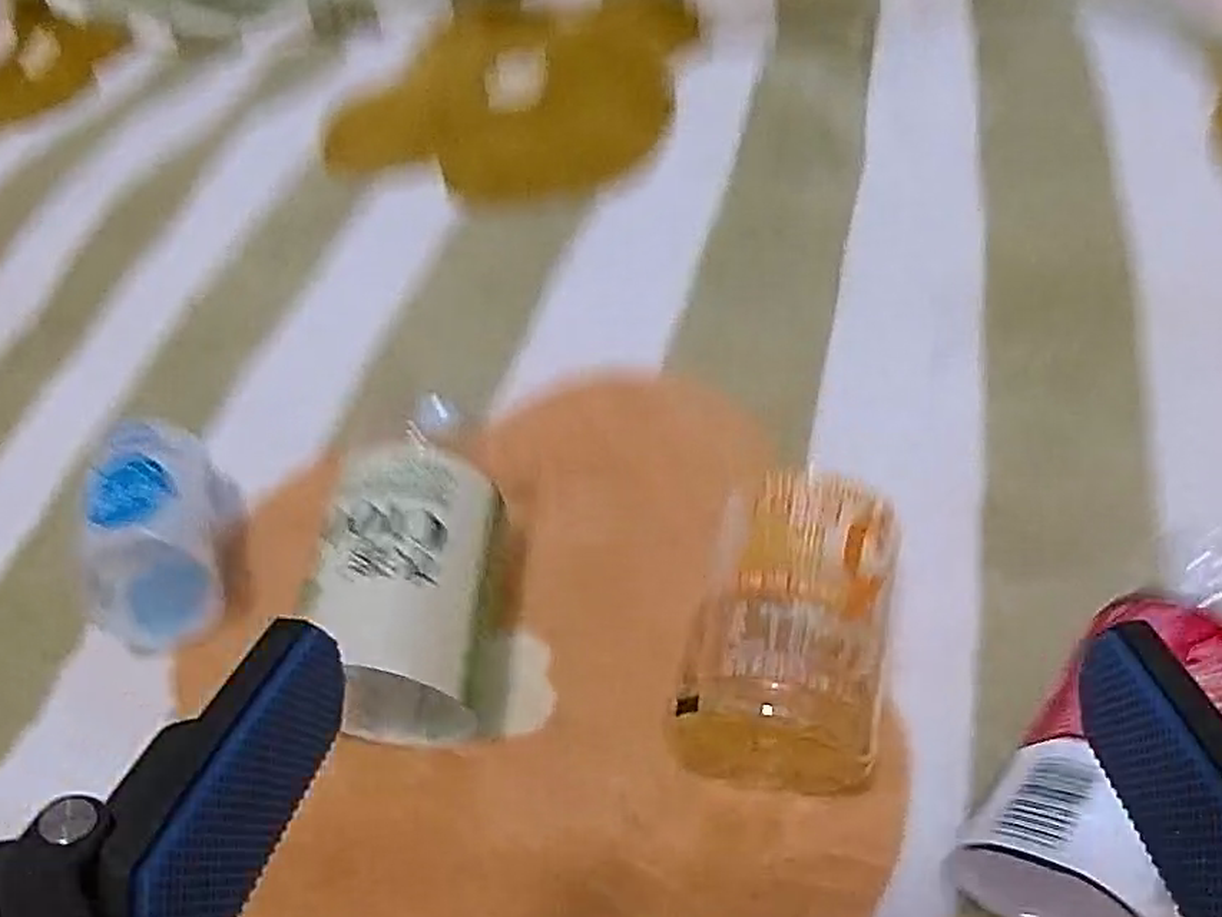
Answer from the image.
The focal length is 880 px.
To get the blue cup at pixel [156, 539] onto the red cup at pixel [1057, 826], is the required image direction down or up?
(1) down
(2) up
1
Which vertical direction in the frame gets the big orange flower over to the blue cup at pixel [156, 539]?
(1) up
(2) down
1
What depth direction, closer to the camera or farther from it, takes the blue cup at pixel [156, 539] to the red cup at pixel [1057, 826]?
(1) closer
(2) farther
1
Which direction, right or left, gets the red cup at pixel [1057, 826] over to the big orange flower?
(1) left
(2) right
1
Is a gripper opening of 2 centimeters too small to fit around the orange cup at pixel [788, 632]?
(1) Yes
(2) No
1
